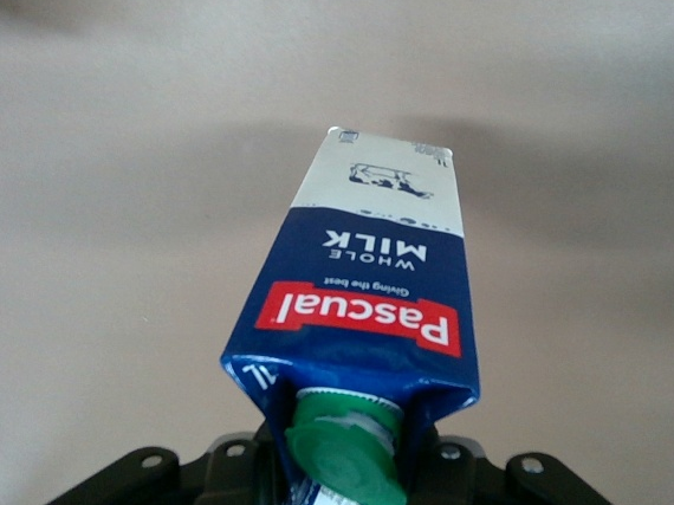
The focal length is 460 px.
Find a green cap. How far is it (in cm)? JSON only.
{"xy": [345, 448], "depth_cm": 10.5}
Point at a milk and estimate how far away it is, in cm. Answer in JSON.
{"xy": [361, 287], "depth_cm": 12.4}
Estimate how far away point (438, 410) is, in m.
0.110
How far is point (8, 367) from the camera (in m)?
0.552
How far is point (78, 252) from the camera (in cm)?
48.2
